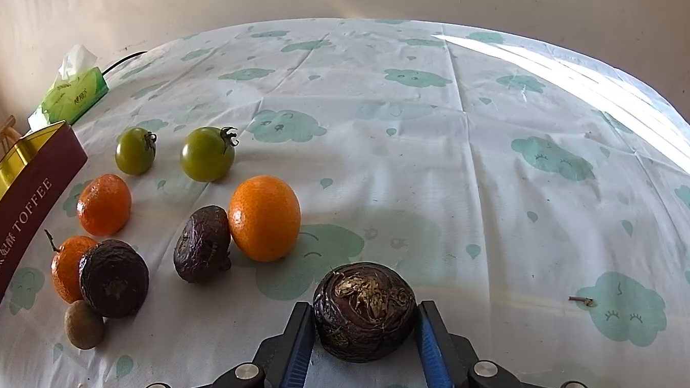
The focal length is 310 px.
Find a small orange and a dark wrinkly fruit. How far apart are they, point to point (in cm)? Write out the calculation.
Small orange: pixel (263, 208), depth: about 12.9 cm
Dark wrinkly fruit: pixel (365, 313), depth: about 10.5 cm
Difference in the image plane: about 5.7 cm
Depth difference = 12.9 - 10.5 = 2.4 cm
Distance = sqrt(difference in the image plane^2 + depth difference^2) = sqrt(5.7^2 + 2.4^2) = 6.2 cm
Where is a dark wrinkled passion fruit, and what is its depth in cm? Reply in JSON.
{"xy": [113, 275], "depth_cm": 11.3}
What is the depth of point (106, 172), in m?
0.209
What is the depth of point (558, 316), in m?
0.123
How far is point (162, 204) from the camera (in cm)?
17.7
